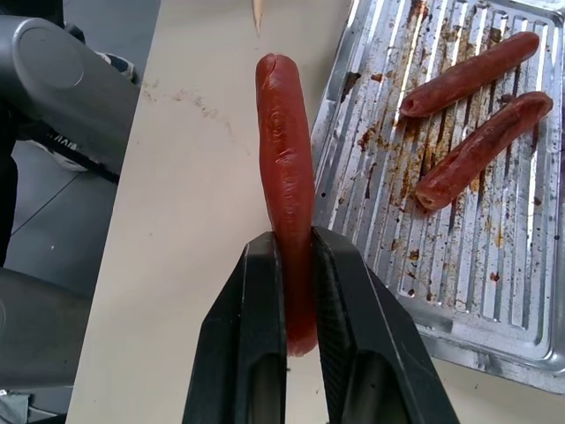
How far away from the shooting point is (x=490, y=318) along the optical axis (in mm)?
161

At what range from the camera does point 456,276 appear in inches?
6.59

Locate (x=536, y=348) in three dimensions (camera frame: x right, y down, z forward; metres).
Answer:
(0.118, 0.062, 0.155)

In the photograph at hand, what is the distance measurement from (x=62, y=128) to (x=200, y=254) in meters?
0.288

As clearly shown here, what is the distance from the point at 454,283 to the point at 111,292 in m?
0.160

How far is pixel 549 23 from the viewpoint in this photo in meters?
0.213

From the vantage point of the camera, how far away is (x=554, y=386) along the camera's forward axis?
0.150 meters

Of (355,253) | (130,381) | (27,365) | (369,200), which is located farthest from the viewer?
(27,365)

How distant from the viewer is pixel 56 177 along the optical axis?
0.939 meters

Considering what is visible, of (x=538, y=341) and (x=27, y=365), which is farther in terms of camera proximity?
(x=27, y=365)

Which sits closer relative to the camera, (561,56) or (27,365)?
(561,56)

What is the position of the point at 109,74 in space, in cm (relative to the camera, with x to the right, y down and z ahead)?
(-17.5, -14.3, 35.9)

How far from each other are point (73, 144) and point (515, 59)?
16.47 inches

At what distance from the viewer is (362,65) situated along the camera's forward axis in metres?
0.196

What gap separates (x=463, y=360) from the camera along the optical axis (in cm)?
15.5

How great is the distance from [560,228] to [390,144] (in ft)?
0.309

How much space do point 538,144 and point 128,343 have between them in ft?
0.757

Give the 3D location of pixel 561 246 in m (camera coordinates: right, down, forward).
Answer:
(0.141, 0.017, 0.170)

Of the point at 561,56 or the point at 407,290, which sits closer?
the point at 407,290

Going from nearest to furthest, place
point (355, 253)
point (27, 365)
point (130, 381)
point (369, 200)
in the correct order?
point (355, 253)
point (130, 381)
point (369, 200)
point (27, 365)

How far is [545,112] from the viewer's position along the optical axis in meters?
0.183

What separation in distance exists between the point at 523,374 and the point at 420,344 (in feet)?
0.441

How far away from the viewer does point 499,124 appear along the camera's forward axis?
17.4cm
